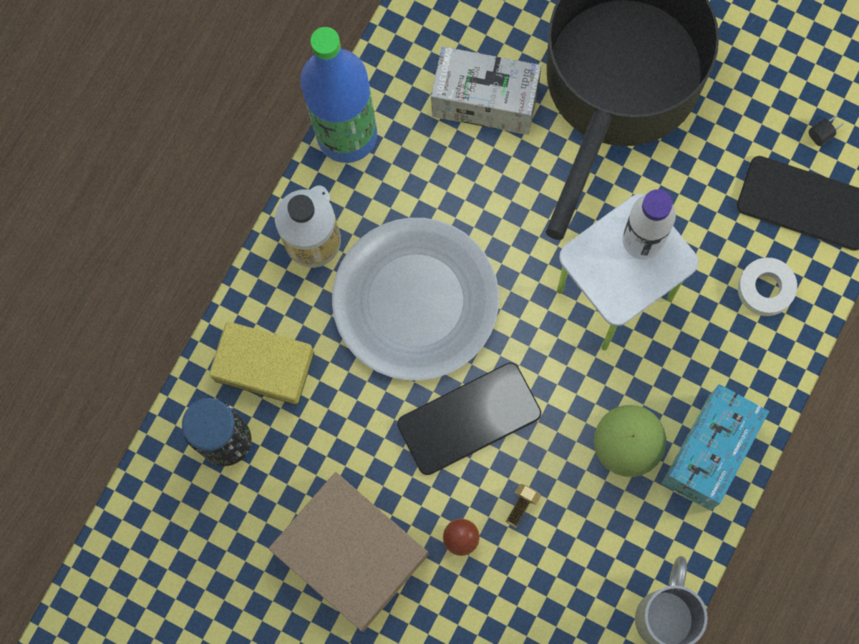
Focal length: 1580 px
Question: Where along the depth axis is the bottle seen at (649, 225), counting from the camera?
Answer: roughly 1.63 m

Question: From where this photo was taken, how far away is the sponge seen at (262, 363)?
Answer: roughly 1.87 m

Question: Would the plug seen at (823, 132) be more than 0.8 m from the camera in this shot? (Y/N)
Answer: Y

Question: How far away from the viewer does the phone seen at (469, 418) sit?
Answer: roughly 1.88 m

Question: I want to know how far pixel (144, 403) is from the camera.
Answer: roughly 2.56 m

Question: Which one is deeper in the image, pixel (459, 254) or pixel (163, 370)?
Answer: pixel (163, 370)

